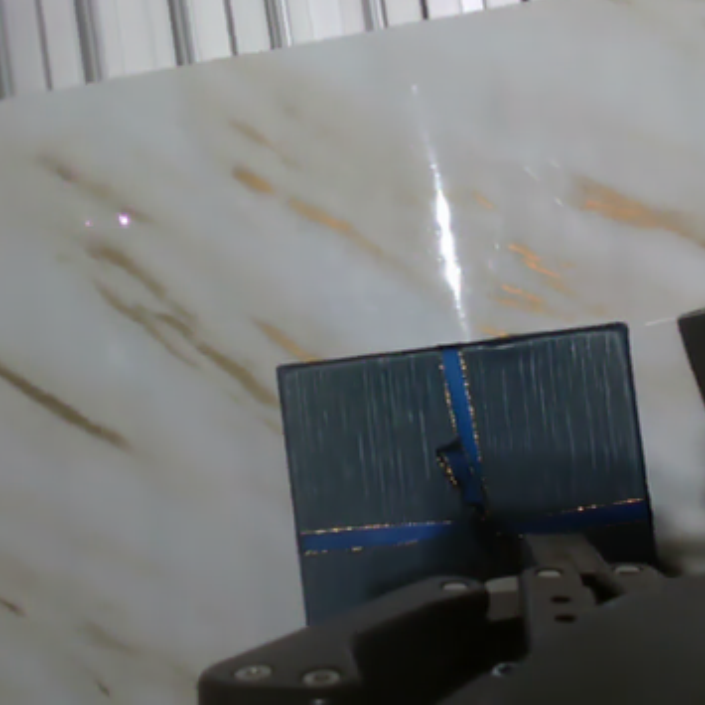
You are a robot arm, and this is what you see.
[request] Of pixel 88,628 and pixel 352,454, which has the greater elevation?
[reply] pixel 352,454
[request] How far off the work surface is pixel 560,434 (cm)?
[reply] 3.5cm
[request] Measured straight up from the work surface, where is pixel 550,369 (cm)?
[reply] 3.5cm
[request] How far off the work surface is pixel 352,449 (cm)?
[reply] 3.4cm
